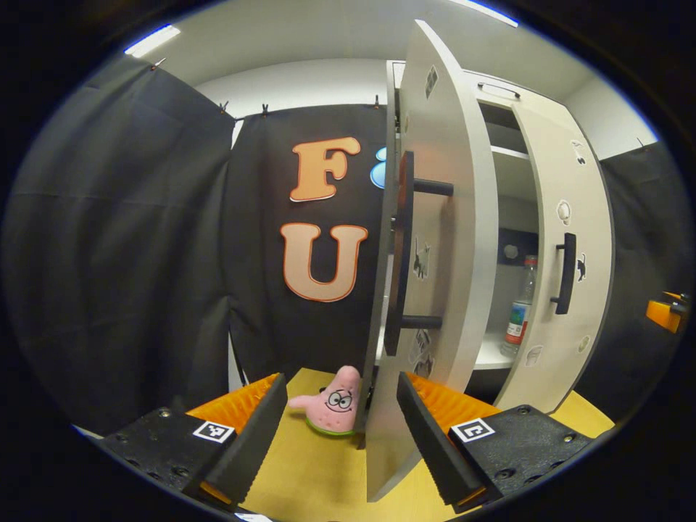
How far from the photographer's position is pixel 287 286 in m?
0.839

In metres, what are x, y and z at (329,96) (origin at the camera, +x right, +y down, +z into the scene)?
(-0.078, -0.854, 0.800)

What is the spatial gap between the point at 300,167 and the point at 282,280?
0.500m

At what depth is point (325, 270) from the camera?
32.04 inches

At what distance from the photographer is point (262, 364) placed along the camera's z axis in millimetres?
839

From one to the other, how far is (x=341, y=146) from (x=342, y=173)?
135 millimetres

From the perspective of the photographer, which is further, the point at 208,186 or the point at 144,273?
the point at 208,186

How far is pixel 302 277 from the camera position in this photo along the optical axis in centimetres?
82.8

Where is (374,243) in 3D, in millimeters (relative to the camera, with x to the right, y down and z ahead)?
(90, -69, 782)

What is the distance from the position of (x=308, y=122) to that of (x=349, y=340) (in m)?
1.025

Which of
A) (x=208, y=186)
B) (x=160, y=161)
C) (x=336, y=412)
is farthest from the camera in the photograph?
(x=208, y=186)

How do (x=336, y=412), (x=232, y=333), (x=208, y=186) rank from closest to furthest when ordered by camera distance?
(x=336, y=412) → (x=208, y=186) → (x=232, y=333)

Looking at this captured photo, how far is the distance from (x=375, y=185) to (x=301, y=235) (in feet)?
1.102

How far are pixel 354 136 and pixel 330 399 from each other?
0.971 metres

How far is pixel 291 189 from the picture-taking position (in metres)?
0.826

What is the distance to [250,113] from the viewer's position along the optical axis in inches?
33.64

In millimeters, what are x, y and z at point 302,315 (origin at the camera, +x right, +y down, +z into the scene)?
(-170, 233, 836)

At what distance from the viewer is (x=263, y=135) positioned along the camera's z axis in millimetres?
847

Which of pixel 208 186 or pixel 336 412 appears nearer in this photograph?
pixel 336 412

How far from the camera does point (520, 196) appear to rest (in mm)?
538

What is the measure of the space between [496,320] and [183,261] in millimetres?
1016

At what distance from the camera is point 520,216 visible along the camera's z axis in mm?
577

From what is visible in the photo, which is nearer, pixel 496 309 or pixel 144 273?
pixel 144 273
